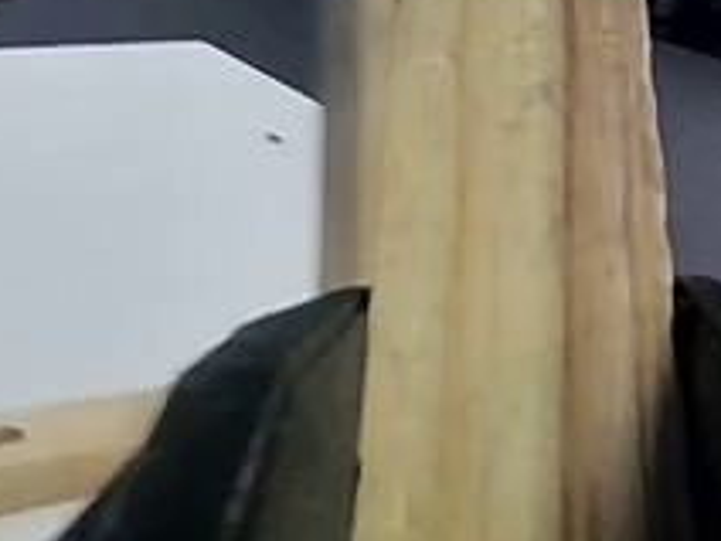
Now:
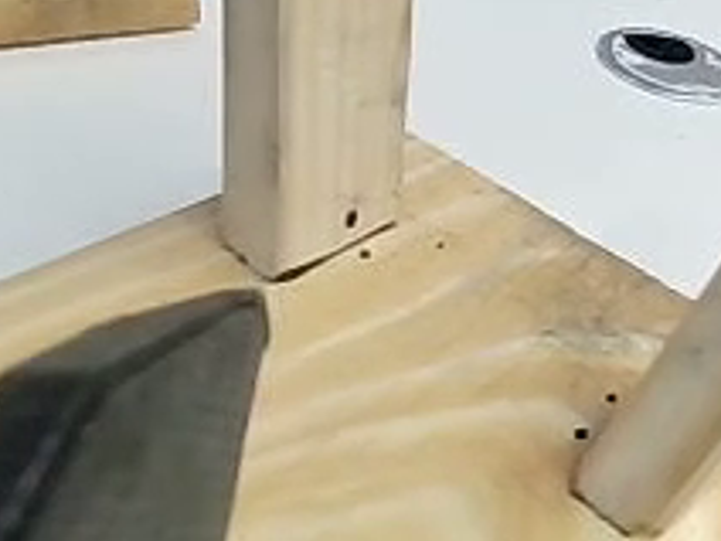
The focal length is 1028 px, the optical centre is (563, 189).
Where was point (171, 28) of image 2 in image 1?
hidden
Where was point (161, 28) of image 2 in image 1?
hidden
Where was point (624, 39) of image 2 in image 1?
hidden
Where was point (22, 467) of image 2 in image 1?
on the gripper
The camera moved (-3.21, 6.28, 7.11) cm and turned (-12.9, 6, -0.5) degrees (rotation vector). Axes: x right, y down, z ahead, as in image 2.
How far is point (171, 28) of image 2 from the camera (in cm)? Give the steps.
In image 1: hidden, so can't triangulate
Estimated depth ≈ 32.5 cm
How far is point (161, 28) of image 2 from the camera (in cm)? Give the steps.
In image 1: hidden, so can't triangulate
Estimated depth ≈ 32.4 cm
